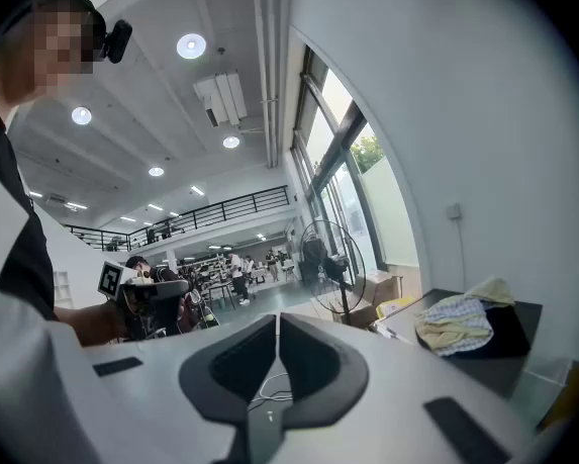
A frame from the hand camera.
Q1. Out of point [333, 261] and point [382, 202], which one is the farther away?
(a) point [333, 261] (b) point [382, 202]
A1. b

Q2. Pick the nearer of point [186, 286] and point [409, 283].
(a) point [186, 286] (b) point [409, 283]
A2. a

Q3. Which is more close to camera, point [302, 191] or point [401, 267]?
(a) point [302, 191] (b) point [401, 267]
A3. b

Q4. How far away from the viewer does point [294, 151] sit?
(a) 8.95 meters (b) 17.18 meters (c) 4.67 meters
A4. c

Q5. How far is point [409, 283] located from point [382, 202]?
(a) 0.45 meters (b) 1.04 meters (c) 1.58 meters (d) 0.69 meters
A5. b

